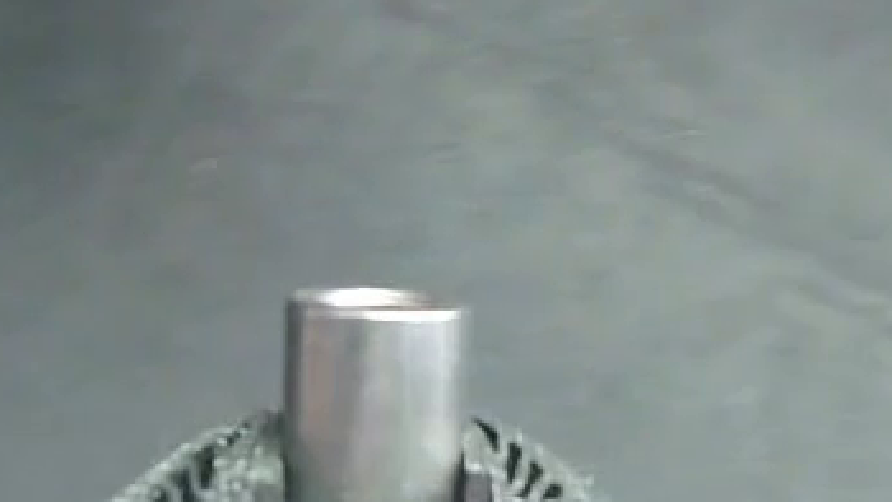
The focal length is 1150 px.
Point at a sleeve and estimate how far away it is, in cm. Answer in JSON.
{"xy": [375, 370], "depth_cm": 11.8}
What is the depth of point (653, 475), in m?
0.267
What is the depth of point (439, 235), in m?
0.257
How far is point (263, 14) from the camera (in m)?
0.251
